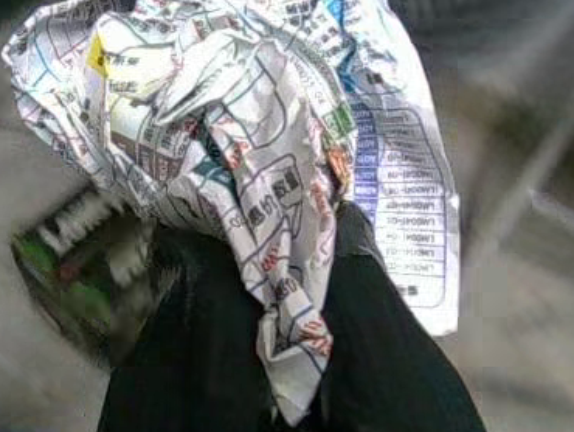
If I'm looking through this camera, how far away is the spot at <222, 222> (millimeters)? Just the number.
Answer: 68
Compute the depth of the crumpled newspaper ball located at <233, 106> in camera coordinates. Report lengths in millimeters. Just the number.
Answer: 73
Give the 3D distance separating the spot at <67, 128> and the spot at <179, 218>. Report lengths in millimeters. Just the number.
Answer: 23
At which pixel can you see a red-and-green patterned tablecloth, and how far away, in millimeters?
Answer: no red-and-green patterned tablecloth in this image
